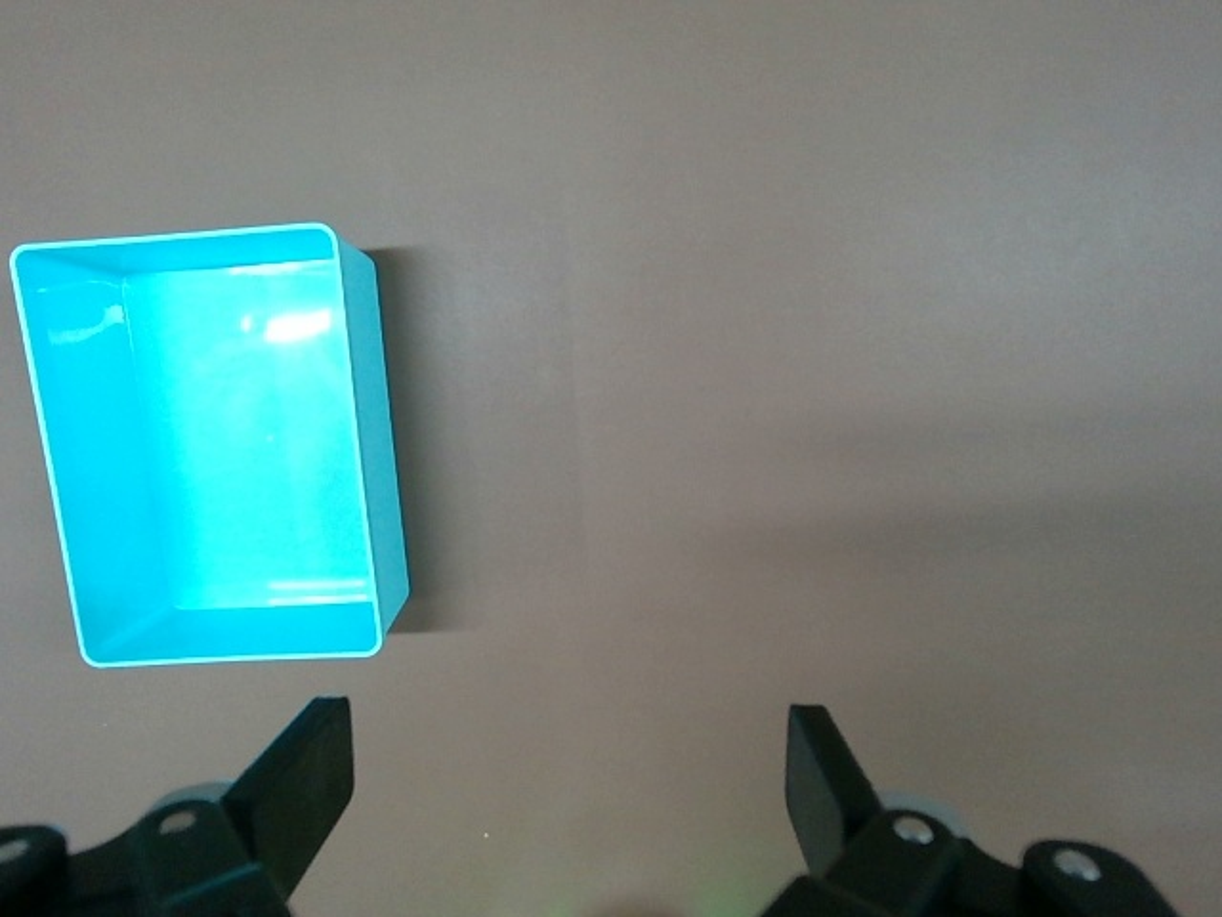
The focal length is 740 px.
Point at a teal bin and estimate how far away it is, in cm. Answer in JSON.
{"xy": [210, 363], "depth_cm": 63.5}
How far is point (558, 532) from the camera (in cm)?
64.6
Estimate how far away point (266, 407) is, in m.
0.64
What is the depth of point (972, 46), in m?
0.58
